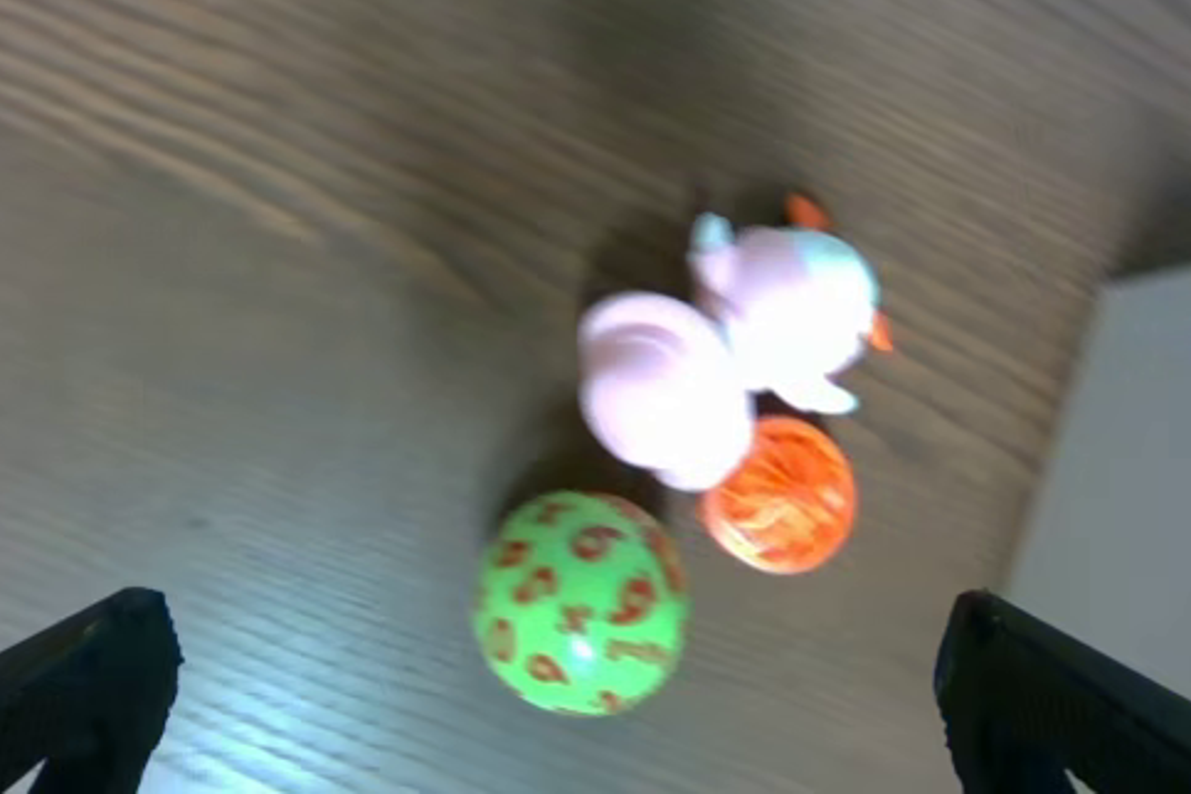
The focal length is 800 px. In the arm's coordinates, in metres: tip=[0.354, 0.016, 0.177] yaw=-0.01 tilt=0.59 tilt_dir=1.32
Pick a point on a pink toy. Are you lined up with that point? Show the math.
Pink toy: pixel (667, 400)
Where the gripper would land: (452, 509)
Gap right in the image ≈ 0.062 m
Gap up in the image ≈ 0.036 m
Image right, in the arm's axes = (cos(yaw), sin(yaw)) = (cos(-0.01), sin(-0.01)) = (1.000, -0.010)
Image up, in the arm's axes = (-sin(yaw), cos(yaw)) = (0.010, 1.000)
Move = gap right · image right + gap up · image up = 0.062 · (1.000, -0.010) + 0.036 · (0.010, 1.000) = (0.062, 0.035) m
Target = tip + move = (0.354, 0.016) + (0.062, 0.035) = (0.416, 0.051) m
Length of the move = √(0.062² + 0.035²) = 0.071 m
Lined up (within 0.02 m)? 0.071 ≥ 0.02, so no
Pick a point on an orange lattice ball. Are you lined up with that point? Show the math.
Orange lattice ball: pixel (780, 509)
Where the gripper would land: (452, 509)
Gap right in the image ≈ 0.108 m
Gap up in the image ≈ 0.001 m
Image right, in the arm's axes = (cos(yaw), sin(yaw)) = (cos(-0.01), sin(-0.01)) = (1.000, -0.010)
Image up, in the arm's axes = (-sin(yaw), cos(yaw)) = (0.010, 1.000)
Move = gap right · image right + gap up · image up = 0.108 · (1.000, -0.010) + 0.001 · (0.010, 1.000) = (0.108, 0.000) m
Target = tip + move = (0.354, 0.016) + (0.108, 0.000) = (0.462, 0.016) m
Length of the move = √(0.108² + 0.000²) = 0.108 m
Lined up (within 0.02 m)? 0.108 ≥ 0.02, so no
